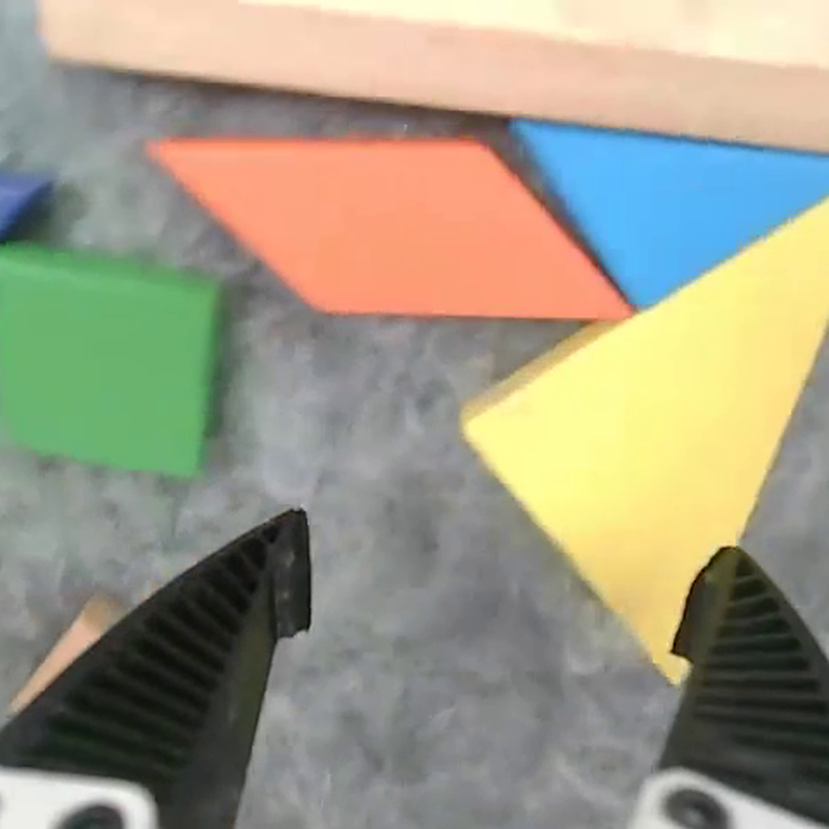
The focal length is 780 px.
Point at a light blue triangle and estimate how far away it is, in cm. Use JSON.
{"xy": [677, 199], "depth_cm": 11.3}
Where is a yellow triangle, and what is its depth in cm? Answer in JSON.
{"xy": [677, 432], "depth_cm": 12.8}
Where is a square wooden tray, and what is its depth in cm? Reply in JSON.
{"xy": [487, 71], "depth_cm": 10.9}
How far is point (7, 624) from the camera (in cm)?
16.8
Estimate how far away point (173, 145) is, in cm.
11.5
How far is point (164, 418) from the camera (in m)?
0.133
